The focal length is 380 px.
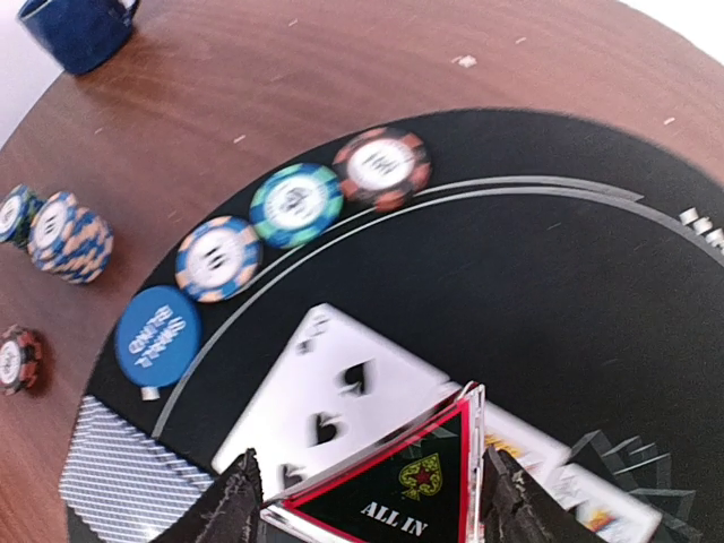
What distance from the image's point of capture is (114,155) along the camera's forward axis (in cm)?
21.0

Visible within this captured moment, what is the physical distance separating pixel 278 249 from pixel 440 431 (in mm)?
109

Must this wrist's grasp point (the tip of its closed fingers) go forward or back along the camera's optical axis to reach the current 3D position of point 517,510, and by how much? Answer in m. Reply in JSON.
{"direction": "back", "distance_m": 0.032}

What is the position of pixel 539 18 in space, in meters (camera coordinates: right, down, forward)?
(0.124, -0.180, 0.218)

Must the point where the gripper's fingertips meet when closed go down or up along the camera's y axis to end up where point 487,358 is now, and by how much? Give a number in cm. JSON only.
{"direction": "up", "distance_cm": 1.8}

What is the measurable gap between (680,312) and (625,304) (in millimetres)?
35

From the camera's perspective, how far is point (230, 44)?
233mm

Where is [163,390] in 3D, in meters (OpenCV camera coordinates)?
(-0.094, 0.056, 0.154)

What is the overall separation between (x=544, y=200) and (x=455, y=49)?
0.383ft

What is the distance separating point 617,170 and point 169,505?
0.905 ft

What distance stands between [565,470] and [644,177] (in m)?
0.15

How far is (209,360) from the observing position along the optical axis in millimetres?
157

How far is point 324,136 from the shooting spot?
0.636ft

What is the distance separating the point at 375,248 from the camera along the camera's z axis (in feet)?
0.55

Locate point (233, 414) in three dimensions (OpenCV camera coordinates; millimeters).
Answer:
(-57, 62, 148)

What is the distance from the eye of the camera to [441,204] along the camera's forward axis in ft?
0.56

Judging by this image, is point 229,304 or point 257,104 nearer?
point 229,304

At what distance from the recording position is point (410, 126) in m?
0.19

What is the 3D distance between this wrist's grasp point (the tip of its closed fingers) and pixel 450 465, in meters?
0.02

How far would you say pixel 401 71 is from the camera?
0.675 feet

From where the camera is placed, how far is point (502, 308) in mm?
153

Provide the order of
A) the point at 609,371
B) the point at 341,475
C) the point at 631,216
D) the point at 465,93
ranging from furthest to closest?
the point at 465,93, the point at 631,216, the point at 609,371, the point at 341,475

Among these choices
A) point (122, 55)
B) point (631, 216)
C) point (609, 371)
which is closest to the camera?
point (609, 371)

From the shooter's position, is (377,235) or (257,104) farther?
(257,104)

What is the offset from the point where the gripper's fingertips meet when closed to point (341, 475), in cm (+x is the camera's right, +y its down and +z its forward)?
(-0.9, 0.2, 0.2)

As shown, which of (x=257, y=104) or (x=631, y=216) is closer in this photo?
(x=631, y=216)

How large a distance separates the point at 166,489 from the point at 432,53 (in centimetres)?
27.6
